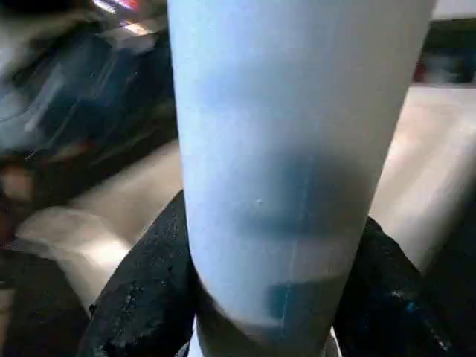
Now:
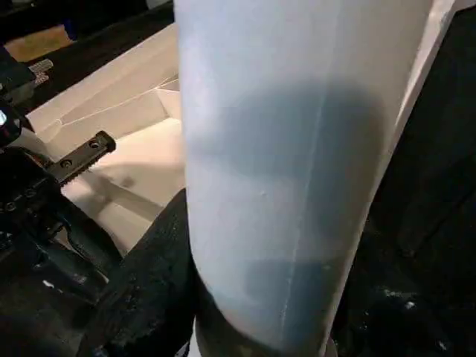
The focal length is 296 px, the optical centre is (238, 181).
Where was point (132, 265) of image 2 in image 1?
on the gripper
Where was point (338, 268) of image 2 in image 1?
on the gripper
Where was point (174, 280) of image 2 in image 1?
on the gripper
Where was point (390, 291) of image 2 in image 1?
on the gripper
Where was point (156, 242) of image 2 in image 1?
on the gripper
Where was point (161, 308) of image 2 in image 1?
on the gripper
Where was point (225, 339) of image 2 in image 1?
on the gripper
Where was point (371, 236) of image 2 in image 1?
on the gripper
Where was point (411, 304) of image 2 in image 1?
on the gripper
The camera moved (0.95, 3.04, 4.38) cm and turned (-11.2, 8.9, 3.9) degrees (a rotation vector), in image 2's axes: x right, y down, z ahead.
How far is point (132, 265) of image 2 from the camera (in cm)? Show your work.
In image 1: it moves with the camera, so can't triangulate
Depth by eye ≈ 6.7 cm
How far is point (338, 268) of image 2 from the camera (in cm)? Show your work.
In image 1: it moves with the camera, so can't triangulate
Depth by eye ≈ 6.3 cm
